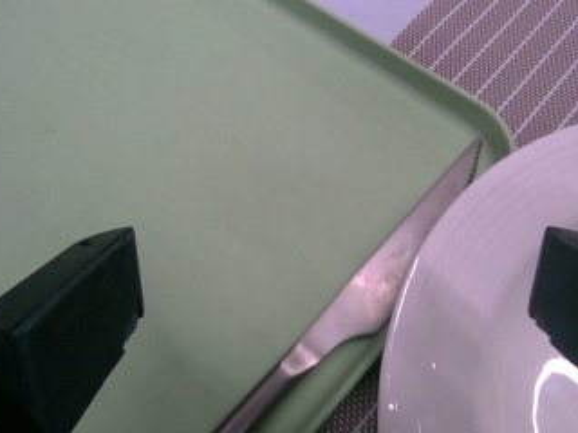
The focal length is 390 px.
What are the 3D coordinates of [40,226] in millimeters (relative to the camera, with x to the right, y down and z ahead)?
(-117, 5, 187)

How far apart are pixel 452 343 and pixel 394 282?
3.8cm

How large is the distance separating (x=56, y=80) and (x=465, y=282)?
8.93 inches

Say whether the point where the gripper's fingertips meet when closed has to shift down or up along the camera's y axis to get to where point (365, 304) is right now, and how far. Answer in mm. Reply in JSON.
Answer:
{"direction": "down", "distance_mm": 26}

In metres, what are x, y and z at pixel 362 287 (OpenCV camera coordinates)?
(0.029, 0.029, 0.157)

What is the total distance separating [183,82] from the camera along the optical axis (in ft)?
0.675

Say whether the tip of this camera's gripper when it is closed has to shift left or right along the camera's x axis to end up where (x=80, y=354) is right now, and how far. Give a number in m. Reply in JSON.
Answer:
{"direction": "left", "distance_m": 0.048}

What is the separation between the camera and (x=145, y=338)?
0.537ft

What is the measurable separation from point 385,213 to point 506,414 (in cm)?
8.4

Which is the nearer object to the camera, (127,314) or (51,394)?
(51,394)

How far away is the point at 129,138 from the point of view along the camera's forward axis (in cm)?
19.8

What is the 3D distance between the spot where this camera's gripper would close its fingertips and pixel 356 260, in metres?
0.056

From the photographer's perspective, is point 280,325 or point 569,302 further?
point 280,325

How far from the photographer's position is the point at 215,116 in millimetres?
196

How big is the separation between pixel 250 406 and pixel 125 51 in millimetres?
194

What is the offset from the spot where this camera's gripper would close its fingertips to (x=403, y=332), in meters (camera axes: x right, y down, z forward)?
(0.025, 0.028, 0.010)

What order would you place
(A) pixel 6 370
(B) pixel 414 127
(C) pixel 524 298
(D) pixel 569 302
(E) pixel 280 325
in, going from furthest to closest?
(B) pixel 414 127, (E) pixel 280 325, (C) pixel 524 298, (D) pixel 569 302, (A) pixel 6 370

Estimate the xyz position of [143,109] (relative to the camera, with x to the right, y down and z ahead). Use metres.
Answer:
(-0.075, -0.055, 0.203)

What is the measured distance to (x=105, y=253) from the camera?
0.256ft

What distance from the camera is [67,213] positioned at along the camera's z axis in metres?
0.187

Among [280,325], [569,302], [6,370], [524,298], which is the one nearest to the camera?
[6,370]

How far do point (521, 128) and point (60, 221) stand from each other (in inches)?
8.57

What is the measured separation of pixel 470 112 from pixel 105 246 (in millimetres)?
160

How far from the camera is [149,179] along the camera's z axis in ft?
0.618

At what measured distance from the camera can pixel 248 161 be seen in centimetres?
18.5

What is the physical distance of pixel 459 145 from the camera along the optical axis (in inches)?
6.88

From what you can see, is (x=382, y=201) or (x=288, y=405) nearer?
(x=288, y=405)
